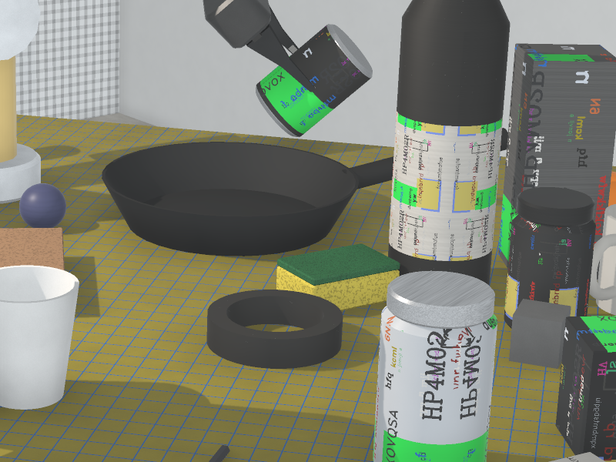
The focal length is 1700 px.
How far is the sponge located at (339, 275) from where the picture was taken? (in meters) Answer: 1.38m
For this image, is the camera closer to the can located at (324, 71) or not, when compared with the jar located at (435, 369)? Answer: no
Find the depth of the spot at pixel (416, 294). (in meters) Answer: 1.07m
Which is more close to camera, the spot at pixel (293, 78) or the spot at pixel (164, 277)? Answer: the spot at pixel (164, 277)
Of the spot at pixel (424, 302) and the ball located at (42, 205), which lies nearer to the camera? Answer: the spot at pixel (424, 302)
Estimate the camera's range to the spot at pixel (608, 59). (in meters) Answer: 1.44m
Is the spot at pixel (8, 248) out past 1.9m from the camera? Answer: no
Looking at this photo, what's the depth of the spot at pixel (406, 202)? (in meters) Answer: 1.40m
